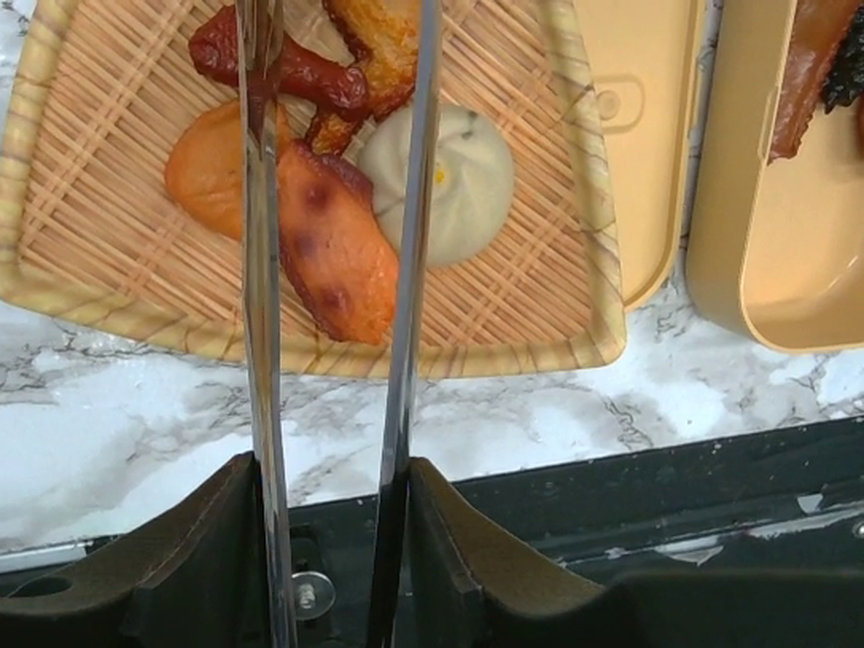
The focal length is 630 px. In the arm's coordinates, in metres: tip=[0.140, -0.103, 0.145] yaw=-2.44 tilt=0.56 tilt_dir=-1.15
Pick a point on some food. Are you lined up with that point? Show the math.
Food: at (473, 179)
Going straight down, the gripper lands at: (331, 468)
Offset right in the image ≈ 0.062 m
Offset up in the image ≈ 0.064 m
Image right, in the arm's axes = (cos(yaw), sin(yaw)) = (cos(-2.44), sin(-2.44)) = (-0.764, -0.645)
Image up, in the arm's axes = (-sin(yaw), cos(yaw)) = (0.645, -0.764)
Move = offset right × image right + offset up × image up = 0.062 × (-0.764, -0.645) + 0.064 × (0.645, -0.764) = (-0.006, -0.089) m
New position = tip + move = (0.140, -0.103) + (-0.006, -0.089) = (0.134, -0.192) m
Distance to move = √((-0.006)² + (-0.089)²) = 0.089 m
Lined up (within 0.02 m)? 0.089 ≥ 0.02, so no
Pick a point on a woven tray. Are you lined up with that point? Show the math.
Woven tray: at (91, 247)
Going straight down, the gripper lands at: (331, 468)
Offset right in the image ≈ -0.073 m
Offset up in the image ≈ 0.041 m
Image right, in the arm's axes = (cos(yaw), sin(yaw)) = (cos(-2.44), sin(-2.44)) = (-0.764, -0.645)
Image up, in the arm's axes = (-sin(yaw), cos(yaw)) = (0.645, -0.764)
Move = offset right × image right + offset up × image up = -0.073 × (-0.764, -0.645) + 0.041 × (0.645, -0.764) = (0.082, 0.016) m
New position = tip + move = (0.140, -0.103) + (0.082, 0.016) = (0.222, -0.087) m
Distance to move = √(0.082² + 0.016²) = 0.084 m
Lined up (within 0.02 m)? 0.084 ≥ 0.02, so no
